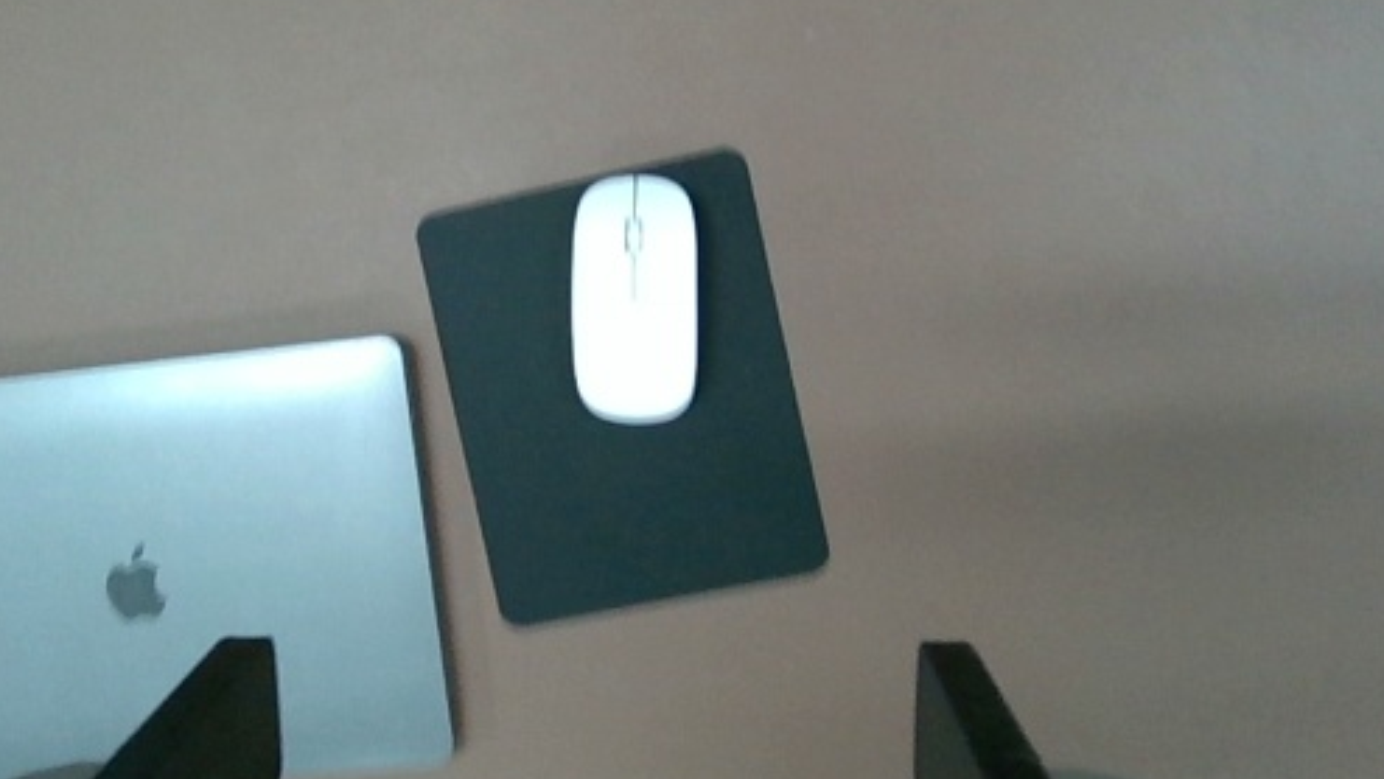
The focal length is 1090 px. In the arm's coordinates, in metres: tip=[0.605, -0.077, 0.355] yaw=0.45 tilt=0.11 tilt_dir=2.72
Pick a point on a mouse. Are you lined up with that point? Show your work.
Mouse: at (634, 287)
Where the gripper would land: (697, 411)
Gap right in the picture ~ -0.026 m
Gap up in the picture ~ 0.060 m
Picture right, in the arm's axes = (cos(yaw), sin(yaw)) = (cos(0.45), sin(0.45)) = (0.900, 0.435)
Picture up, in the arm's axes = (-sin(yaw), cos(yaw)) = (-0.435, 0.900)
Move = gap right * picture right + gap up * picture up = -0.026 * (0.900, 0.435) + 0.060 * (-0.435, 0.900) = (-0.050, 0.043) m
Goal = tip + move = (0.605, -0.077) + (-0.050, 0.043) = (0.555, -0.034) m
Length of the move = sqrt((-0.050)**2 + 0.043**2) = 0.066 m
Lined up (within 0.02 m)? 0.066 >= 0.02, so no
